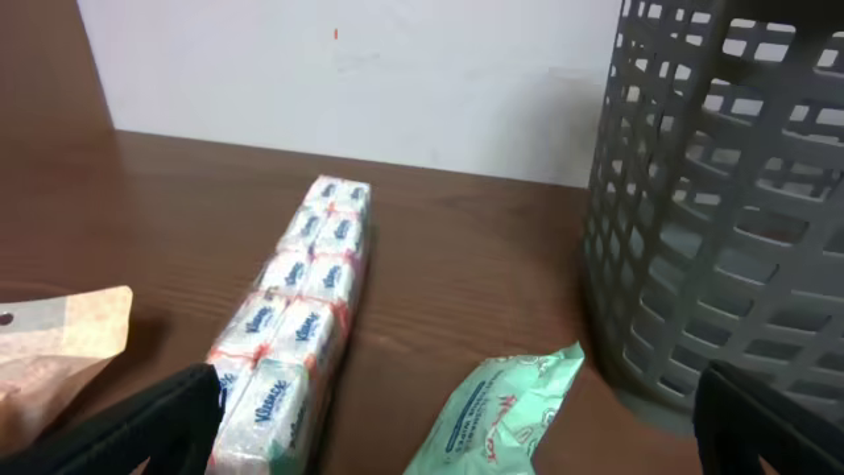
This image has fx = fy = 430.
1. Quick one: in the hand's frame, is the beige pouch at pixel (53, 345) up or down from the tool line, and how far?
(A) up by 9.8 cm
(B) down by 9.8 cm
B
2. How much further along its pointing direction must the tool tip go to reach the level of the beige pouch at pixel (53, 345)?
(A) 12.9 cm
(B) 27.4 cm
A
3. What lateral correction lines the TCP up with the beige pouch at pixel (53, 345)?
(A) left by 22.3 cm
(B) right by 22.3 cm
A
